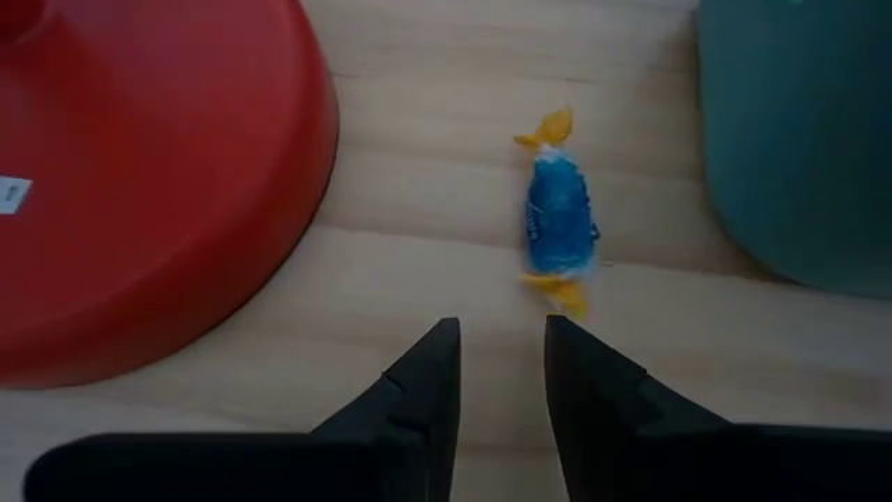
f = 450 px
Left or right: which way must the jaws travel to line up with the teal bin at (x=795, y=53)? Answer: Looks like right.
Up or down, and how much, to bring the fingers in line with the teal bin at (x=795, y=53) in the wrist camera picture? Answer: A correction of 6.2 centimeters up.
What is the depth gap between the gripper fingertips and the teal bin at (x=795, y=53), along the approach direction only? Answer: Looks like 0.6 centimeters.
